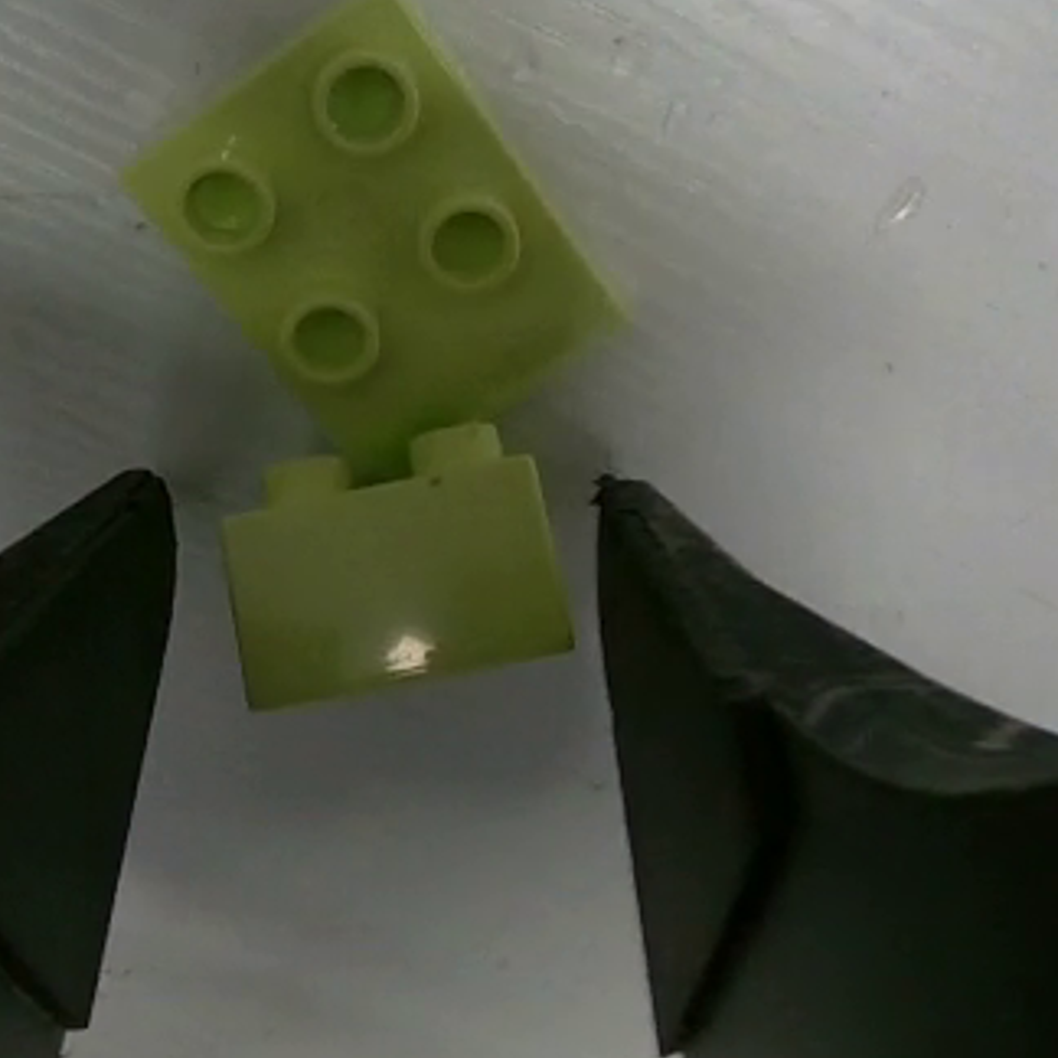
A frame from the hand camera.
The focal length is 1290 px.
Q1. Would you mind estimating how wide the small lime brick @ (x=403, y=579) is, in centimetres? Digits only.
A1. 2

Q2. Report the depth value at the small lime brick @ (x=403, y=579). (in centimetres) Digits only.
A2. 12

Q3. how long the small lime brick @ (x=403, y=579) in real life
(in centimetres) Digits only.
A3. 3

